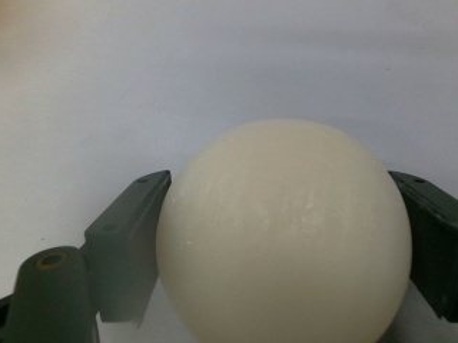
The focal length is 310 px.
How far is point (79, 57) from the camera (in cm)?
15.3
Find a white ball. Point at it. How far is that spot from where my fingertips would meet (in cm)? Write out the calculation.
Where the fingertips would meet: at (274, 195), depth ≈ 11.2 cm
White ball: at (285, 232), depth ≈ 6.5 cm
Ahead = object depth − fingertip depth = 6.5 − 11.2 = -4.7 cm
Right of the fingertips ≈ -0.1 cm
Down from the fingertips ≈ 0.4 cm
Straight-line distance = √(ahead² + right² + down²) = √((-4.7)² + (-0.1)² + 0.4²) = 4.7 cm
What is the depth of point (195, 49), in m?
0.14
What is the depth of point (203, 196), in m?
0.07
